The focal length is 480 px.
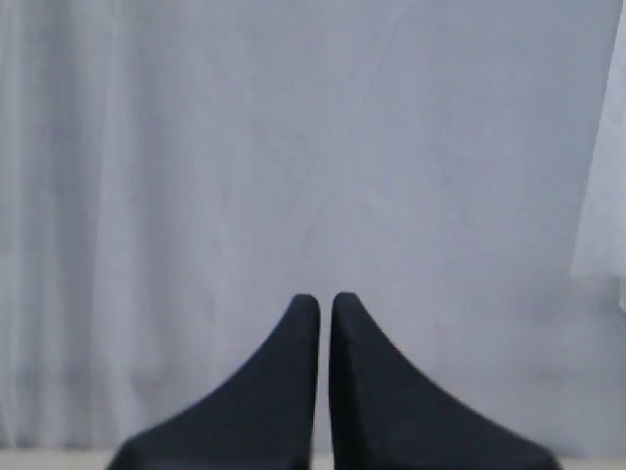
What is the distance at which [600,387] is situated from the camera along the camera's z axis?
2.126 ft

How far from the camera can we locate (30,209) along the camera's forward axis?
0.678m

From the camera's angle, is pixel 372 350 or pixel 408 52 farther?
pixel 408 52

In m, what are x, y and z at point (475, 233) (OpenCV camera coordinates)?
(0.215, 0.023, 0.636)

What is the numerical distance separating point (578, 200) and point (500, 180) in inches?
3.93

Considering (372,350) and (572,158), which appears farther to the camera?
(572,158)

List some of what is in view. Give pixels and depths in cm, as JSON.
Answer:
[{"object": "curtain", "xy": [294, 147], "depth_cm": 63.7}]

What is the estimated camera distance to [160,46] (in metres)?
0.629

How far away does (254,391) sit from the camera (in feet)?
0.236

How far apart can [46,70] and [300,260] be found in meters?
0.422

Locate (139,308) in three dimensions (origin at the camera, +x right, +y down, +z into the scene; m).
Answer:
(-0.242, 0.130, 0.679)

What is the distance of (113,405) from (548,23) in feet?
2.528

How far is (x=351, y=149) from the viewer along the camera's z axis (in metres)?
0.632

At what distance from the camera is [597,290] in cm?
63.1

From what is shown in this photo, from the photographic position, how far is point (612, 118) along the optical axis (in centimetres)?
59.0

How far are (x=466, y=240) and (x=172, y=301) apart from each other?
408 millimetres

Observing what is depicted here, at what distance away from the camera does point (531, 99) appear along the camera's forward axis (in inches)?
23.90
